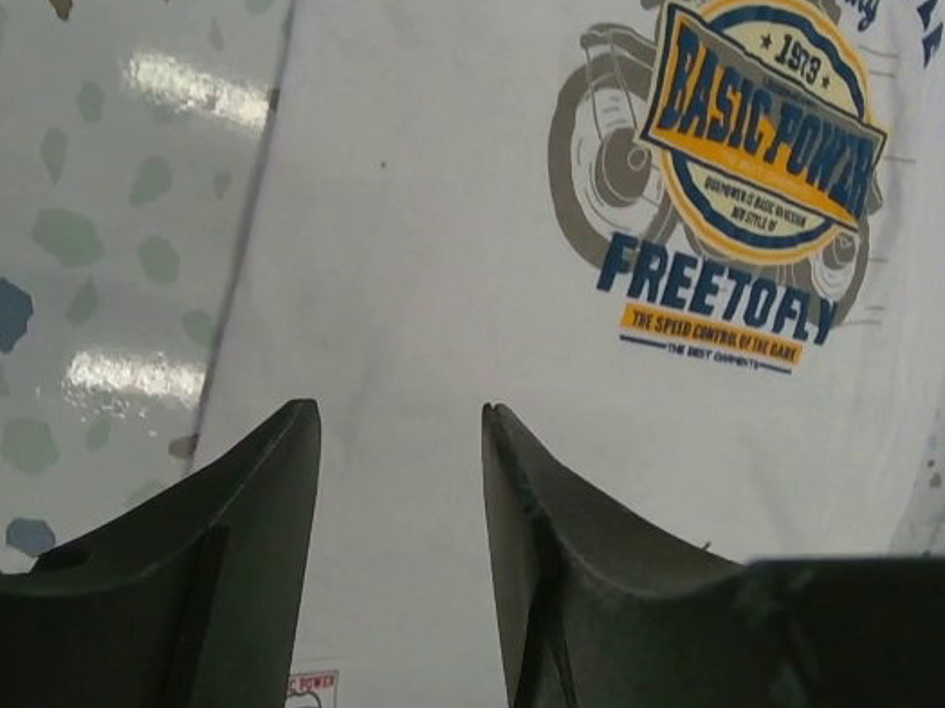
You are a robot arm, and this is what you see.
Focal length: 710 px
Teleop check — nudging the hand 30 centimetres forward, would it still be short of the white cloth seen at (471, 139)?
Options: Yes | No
No
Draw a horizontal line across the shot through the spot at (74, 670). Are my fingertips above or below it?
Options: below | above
above
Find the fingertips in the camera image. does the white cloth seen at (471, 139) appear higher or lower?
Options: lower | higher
higher
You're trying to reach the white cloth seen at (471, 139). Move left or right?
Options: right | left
right
